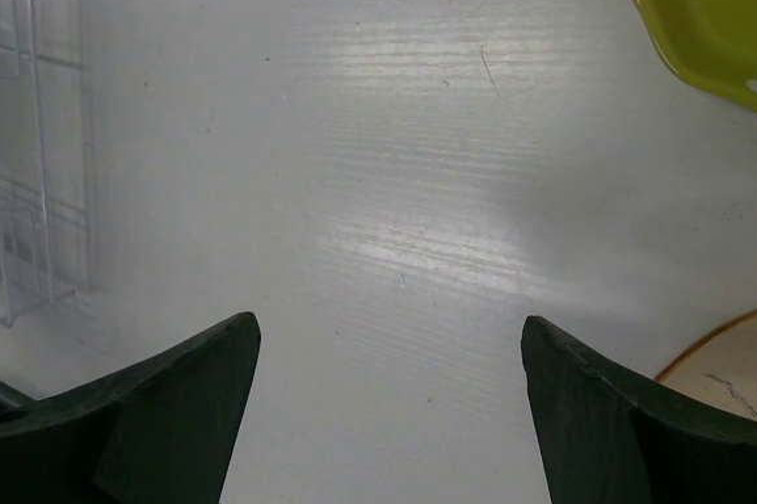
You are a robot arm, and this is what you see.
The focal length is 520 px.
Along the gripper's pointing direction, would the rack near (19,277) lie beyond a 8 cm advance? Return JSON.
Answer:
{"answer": true}
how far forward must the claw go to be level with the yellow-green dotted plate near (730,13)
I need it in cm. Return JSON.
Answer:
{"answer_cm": 8.0}
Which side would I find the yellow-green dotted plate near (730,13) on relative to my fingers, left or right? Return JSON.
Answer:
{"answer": "right"}
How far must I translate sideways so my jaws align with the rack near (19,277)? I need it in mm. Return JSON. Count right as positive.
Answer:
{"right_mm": -322}
